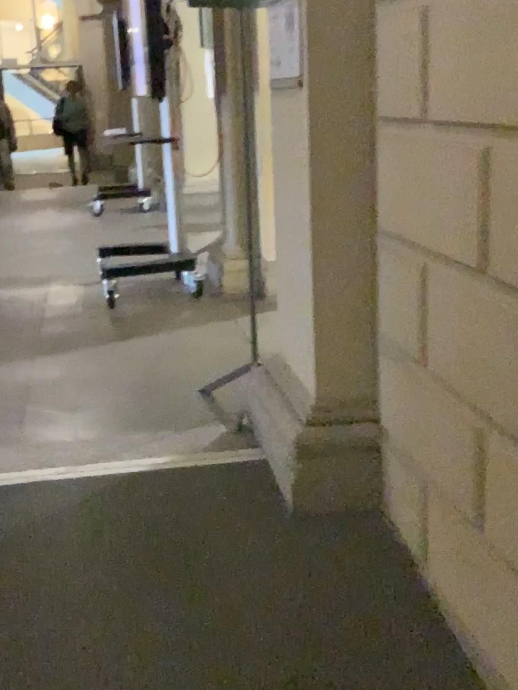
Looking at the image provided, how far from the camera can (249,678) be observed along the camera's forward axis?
2129 mm

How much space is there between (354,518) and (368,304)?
0.60 metres

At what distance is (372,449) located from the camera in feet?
9.07

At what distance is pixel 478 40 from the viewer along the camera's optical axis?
180 cm

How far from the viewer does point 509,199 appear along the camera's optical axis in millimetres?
1743

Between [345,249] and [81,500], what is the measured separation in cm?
108

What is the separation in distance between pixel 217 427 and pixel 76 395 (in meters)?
0.71

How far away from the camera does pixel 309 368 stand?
109 inches

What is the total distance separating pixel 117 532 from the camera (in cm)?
272

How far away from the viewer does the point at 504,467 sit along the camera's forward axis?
1.88 meters

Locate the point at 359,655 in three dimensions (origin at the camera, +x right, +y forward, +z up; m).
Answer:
(0.22, 2.20, -0.69)

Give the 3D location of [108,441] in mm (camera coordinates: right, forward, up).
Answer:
(-515, 3337, -329)

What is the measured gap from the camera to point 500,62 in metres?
1.72

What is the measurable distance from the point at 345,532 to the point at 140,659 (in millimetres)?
729

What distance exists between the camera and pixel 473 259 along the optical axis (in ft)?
6.36

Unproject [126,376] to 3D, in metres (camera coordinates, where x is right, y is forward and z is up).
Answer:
(-0.55, 4.01, -0.13)
